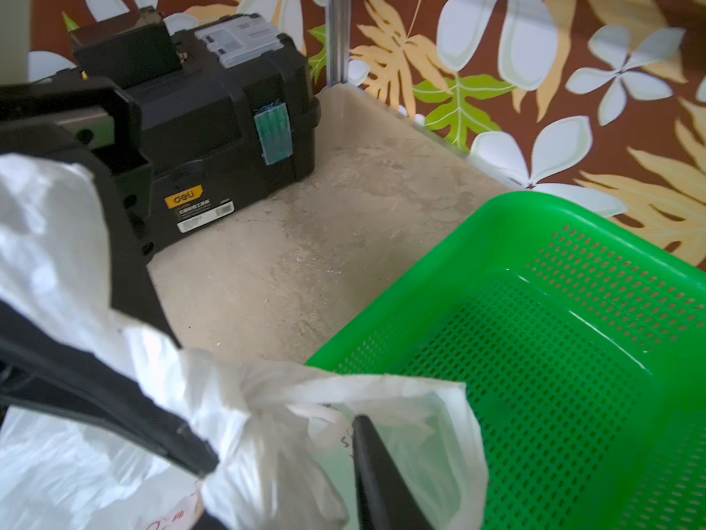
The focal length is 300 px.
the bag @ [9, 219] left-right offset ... Left by 2.0 inches.
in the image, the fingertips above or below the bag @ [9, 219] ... Below.
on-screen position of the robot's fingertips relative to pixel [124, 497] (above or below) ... Above.
